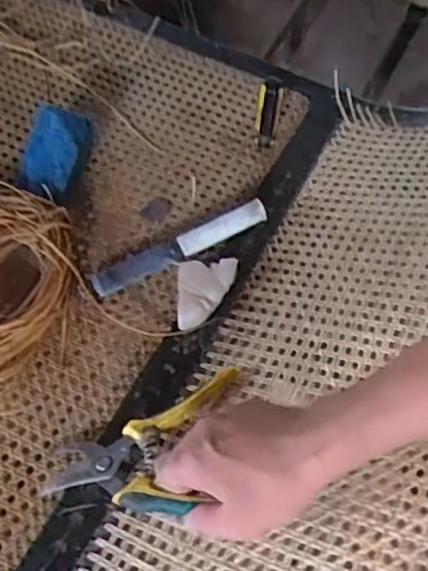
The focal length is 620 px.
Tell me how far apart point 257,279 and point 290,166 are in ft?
0.510

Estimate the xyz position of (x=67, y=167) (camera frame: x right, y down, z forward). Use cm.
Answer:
(-14.6, -11.8, 64.6)

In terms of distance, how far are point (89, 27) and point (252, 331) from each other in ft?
1.512

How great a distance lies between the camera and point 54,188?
64.6cm

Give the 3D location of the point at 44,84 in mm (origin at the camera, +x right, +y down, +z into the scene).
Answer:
(-196, -232, 759)

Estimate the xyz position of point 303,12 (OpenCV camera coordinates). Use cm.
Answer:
(24.5, -73.7, 175.1)

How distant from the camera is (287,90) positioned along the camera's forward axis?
734 millimetres

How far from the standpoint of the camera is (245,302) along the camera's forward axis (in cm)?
60.5

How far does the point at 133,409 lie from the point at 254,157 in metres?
0.316

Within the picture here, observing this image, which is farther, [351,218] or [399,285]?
[351,218]

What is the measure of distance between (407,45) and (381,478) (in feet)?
5.205

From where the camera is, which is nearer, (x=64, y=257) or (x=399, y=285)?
(x=399, y=285)

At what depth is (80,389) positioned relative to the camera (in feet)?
1.856

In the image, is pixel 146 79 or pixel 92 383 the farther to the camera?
pixel 146 79

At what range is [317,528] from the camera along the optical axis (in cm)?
42.7

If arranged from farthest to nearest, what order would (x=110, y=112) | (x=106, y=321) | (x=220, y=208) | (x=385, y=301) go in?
1. (x=110, y=112)
2. (x=220, y=208)
3. (x=106, y=321)
4. (x=385, y=301)

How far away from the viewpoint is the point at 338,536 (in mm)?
416

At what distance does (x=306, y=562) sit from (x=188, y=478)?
10.2cm

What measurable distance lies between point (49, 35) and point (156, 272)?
366 mm

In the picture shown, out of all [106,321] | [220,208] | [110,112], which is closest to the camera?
[106,321]

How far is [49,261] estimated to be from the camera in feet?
1.963

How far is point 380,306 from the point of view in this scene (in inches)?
21.00

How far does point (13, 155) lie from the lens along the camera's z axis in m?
0.708
